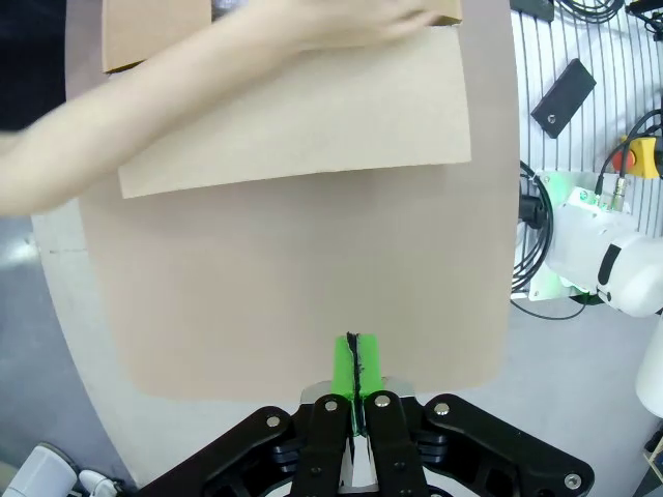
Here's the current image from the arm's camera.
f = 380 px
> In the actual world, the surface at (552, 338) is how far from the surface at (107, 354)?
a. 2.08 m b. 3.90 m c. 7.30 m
a
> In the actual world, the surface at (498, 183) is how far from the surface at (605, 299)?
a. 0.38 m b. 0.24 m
b
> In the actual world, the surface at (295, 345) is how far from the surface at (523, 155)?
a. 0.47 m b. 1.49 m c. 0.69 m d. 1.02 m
a
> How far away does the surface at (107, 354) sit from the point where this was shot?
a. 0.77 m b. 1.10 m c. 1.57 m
c
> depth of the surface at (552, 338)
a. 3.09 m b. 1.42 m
b
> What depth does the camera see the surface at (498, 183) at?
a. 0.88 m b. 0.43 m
b
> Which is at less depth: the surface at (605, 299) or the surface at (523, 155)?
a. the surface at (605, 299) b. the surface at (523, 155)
a
